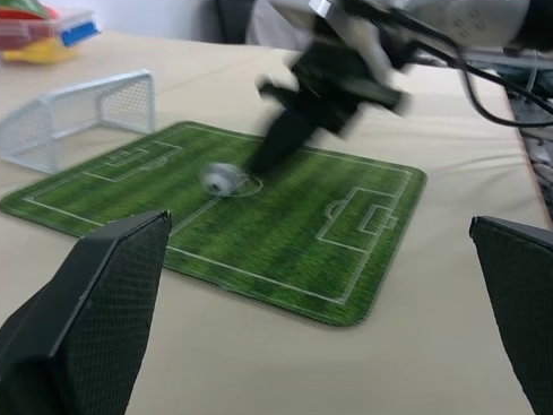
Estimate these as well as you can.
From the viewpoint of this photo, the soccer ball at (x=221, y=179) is 29.6 centimetres away.
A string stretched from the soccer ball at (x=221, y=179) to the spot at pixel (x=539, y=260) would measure 23.8 centimetres.
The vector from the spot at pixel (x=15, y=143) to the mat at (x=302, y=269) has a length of 25.2 centimetres.
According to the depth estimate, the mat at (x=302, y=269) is 22.9 centimetres from the camera.
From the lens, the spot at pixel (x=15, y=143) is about 34.1 centimetres away.
